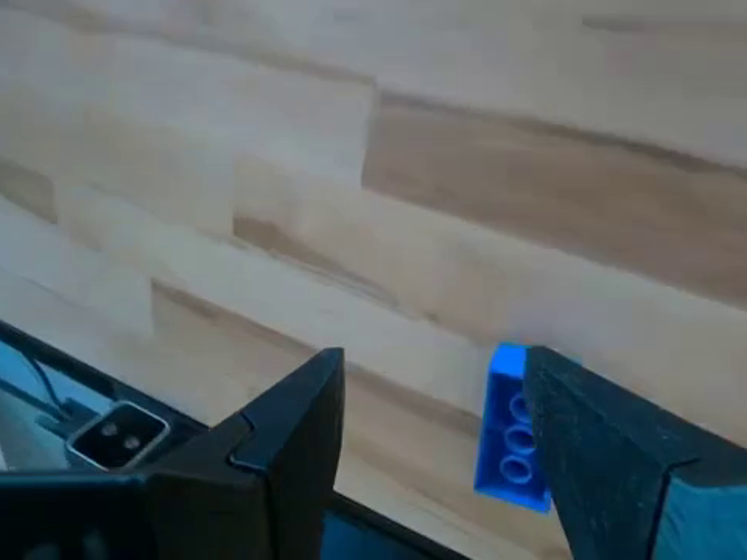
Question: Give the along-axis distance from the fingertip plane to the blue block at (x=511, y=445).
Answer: Roughly 7.1 cm.

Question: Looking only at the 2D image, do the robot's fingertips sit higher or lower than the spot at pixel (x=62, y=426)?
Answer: In the 2D image, the robot's fingertips appear higher than the spot at pixel (x=62, y=426).

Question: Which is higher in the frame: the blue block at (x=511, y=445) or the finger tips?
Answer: In the frame, the finger tips appear higher than the blue block at (x=511, y=445).

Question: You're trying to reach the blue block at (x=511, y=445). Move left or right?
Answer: Pretty sure it's right.

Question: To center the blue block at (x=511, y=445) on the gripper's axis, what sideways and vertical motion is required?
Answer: Go 3.7 cm to the right and 7.8 cm down.

